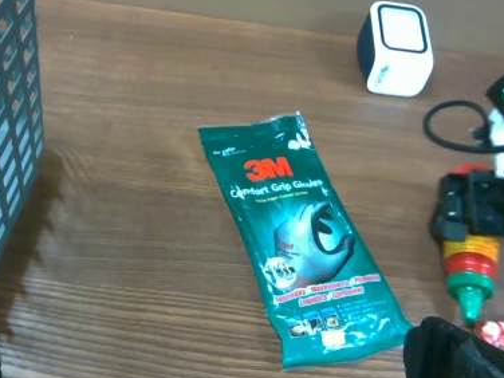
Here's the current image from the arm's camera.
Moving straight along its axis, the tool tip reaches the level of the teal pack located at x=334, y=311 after 23 centimeters.
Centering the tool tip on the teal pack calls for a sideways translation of 11 centimeters to the right.
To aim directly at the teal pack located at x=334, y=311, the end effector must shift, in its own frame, down.
